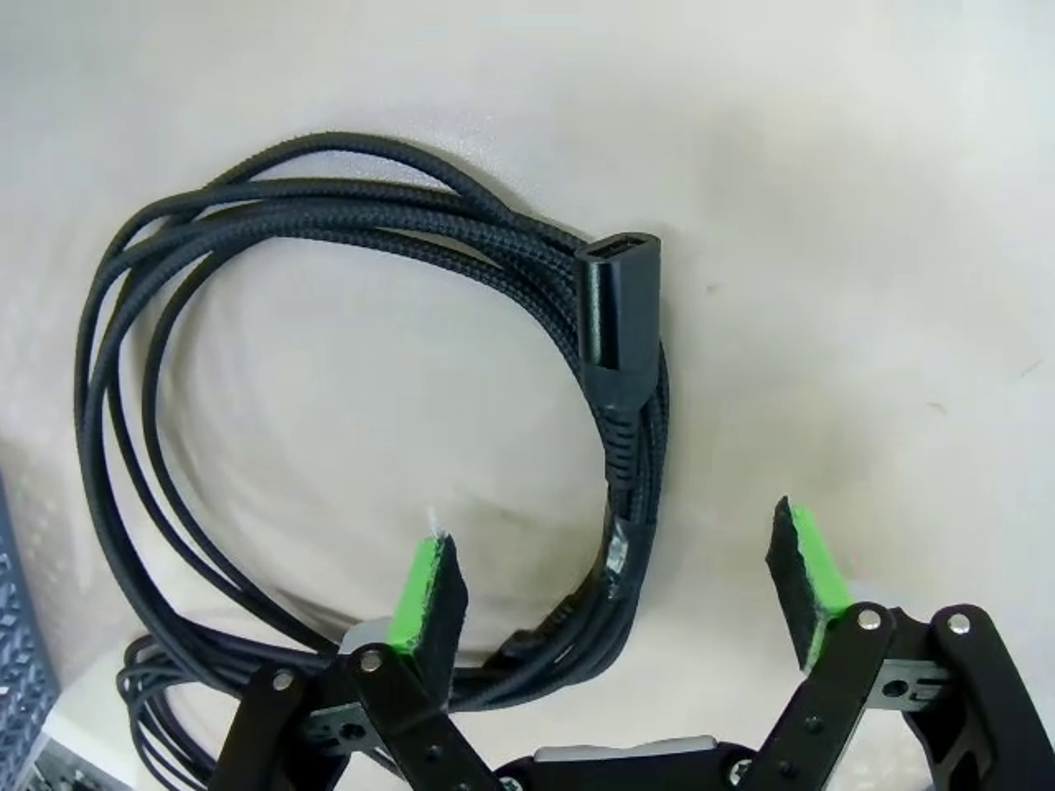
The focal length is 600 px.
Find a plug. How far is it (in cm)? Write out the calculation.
Pixel: (618, 304)
Opposite edges: (618, 234), (618, 411)
Size in pixels = 411 − 234 = 177 px
Physical size ≈ 3.3 cm
Depth = focal length × physical size ÷ size in pixels = 600 × 3.3 ÷ 177 = 11.2 cm
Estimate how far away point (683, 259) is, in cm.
13.0
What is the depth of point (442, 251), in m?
0.125
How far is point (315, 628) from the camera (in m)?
0.188
